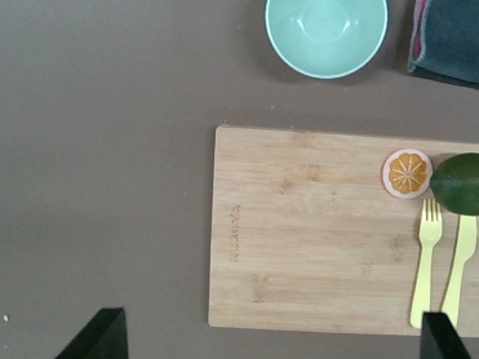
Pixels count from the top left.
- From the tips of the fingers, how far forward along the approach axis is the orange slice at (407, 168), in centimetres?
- 39.5 centimetres
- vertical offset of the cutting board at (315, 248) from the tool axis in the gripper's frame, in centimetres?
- Down: 11.0 centimetres
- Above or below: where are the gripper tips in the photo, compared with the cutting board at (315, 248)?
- Below
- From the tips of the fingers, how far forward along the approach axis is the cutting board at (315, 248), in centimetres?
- 40.1 centimetres
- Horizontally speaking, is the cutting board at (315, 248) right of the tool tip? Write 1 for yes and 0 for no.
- 1
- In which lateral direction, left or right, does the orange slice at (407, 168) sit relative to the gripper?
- Right
